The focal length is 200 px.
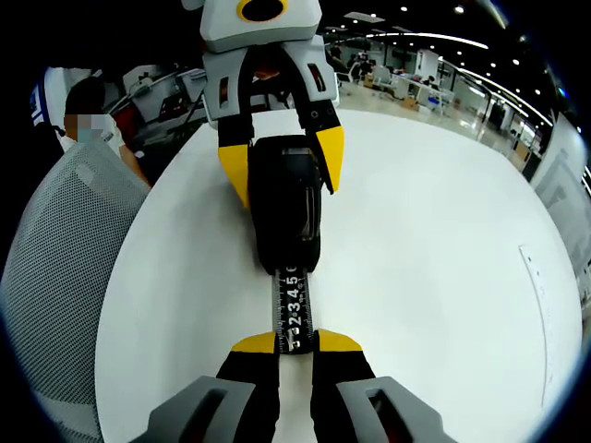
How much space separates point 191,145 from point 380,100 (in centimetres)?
358.3

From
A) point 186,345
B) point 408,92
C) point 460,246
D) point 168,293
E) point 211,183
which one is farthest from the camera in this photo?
point 408,92

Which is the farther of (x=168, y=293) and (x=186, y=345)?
(x=168, y=293)

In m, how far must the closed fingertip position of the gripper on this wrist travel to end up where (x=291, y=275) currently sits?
0.036

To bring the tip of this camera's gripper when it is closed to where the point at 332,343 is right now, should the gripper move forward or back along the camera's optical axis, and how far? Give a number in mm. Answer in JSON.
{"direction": "back", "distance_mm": 39}

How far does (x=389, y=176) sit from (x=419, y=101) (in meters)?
3.891

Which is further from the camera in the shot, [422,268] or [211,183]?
[211,183]

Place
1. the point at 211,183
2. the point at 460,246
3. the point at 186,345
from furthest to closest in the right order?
the point at 211,183 > the point at 460,246 > the point at 186,345

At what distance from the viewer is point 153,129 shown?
903mm

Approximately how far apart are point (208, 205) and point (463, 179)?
0.406 meters

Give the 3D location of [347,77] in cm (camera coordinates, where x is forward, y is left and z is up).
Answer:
(241.8, -82.8, 264.7)

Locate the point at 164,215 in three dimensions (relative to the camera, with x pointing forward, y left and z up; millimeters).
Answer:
(194, 159, 23)

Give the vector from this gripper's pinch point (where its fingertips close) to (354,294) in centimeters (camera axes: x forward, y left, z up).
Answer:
(1.6, -3.9, 1.5)

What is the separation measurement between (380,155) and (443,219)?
139 millimetres

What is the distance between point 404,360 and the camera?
107mm

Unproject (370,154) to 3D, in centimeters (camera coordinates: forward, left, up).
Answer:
(26.6, -11.0, 12.2)

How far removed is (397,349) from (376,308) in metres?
0.038

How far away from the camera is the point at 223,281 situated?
0.487ft

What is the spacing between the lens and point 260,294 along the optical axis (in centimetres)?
14.2

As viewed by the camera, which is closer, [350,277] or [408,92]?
[350,277]

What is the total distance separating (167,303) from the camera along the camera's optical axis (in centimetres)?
13.3

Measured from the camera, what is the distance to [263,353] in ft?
0.250

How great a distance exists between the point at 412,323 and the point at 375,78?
4150 millimetres

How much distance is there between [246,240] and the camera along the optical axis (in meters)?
0.173

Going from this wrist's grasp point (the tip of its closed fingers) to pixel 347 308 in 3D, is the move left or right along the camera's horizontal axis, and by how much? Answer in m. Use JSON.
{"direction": "right", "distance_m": 0.033}

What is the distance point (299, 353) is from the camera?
10.6 centimetres

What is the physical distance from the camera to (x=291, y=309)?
0.121 meters
